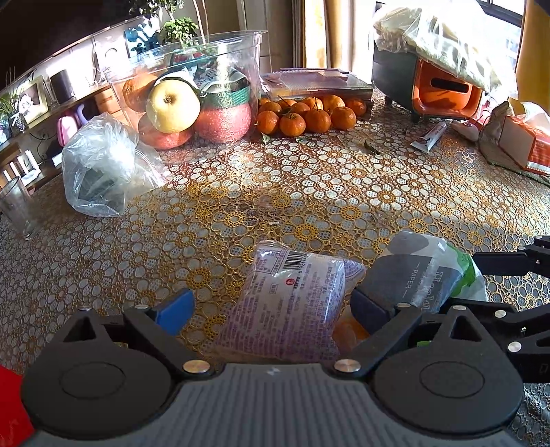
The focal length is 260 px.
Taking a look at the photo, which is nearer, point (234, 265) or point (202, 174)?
point (234, 265)

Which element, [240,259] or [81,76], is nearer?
[240,259]

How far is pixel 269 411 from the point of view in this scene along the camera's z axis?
0.043 metres

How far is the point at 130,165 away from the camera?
25.1 cm

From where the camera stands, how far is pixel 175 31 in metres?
1.040

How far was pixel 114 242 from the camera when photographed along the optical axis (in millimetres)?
225

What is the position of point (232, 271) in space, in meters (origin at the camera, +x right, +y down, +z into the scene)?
(-0.031, 0.033, 0.196)

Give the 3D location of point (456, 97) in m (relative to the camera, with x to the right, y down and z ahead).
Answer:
(0.323, -0.232, 0.322)

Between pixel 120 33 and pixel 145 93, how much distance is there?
1.475 m

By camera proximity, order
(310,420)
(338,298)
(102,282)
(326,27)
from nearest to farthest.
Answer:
(310,420) < (338,298) < (102,282) < (326,27)

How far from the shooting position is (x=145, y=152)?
0.277 metres

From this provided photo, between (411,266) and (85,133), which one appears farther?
(85,133)

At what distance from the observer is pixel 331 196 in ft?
0.811

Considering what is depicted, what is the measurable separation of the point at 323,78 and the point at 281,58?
113.5 centimetres

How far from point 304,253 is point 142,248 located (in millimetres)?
154

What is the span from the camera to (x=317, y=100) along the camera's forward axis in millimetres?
362

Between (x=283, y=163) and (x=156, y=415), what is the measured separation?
0.279 m

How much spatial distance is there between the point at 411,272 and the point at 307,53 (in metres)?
1.344

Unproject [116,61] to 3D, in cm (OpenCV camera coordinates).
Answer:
(-96.6, -103.6, 111.6)

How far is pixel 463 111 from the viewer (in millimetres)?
346

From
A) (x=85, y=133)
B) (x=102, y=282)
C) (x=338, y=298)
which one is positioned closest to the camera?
(x=338, y=298)

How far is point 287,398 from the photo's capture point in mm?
46

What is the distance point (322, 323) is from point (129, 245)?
0.195m
